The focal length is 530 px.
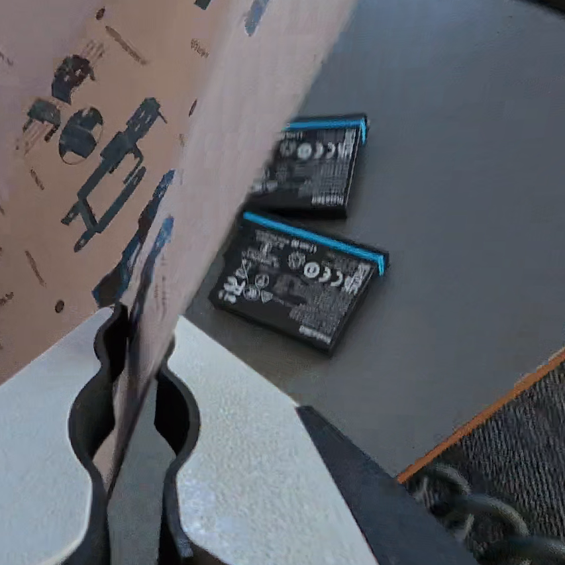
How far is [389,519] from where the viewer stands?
0.078 metres

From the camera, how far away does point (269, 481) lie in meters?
0.080

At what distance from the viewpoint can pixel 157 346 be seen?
10.8cm

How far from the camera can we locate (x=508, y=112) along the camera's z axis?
0.234m

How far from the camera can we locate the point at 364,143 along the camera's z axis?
23.4 cm

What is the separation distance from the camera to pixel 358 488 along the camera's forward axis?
0.082m

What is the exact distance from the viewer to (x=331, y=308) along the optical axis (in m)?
0.195

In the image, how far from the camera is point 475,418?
185 mm

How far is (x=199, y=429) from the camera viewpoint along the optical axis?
0.088m
